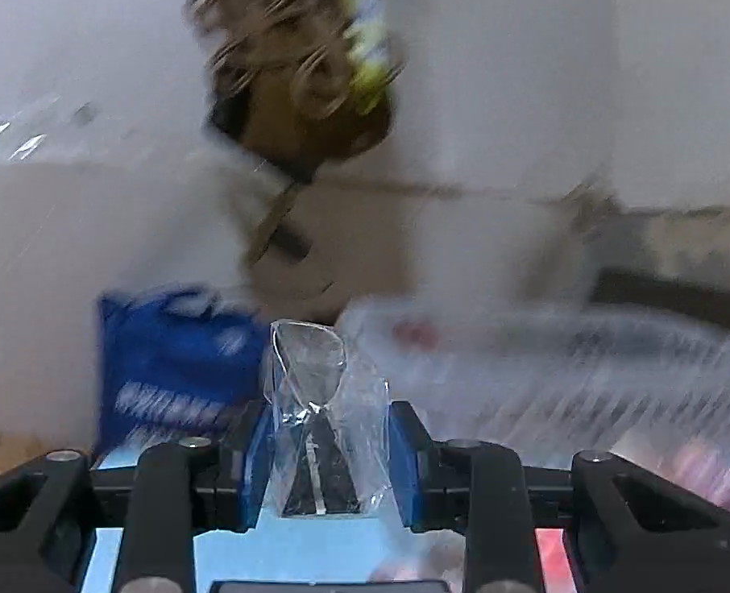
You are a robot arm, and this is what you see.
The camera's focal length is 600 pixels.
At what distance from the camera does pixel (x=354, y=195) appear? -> 109.6 cm
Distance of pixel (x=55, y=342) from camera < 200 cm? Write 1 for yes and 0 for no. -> 1
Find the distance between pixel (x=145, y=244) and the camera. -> 92.4 cm
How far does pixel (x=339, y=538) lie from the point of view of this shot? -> 34.7 cm
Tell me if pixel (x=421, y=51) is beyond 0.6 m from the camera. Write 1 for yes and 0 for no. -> 1
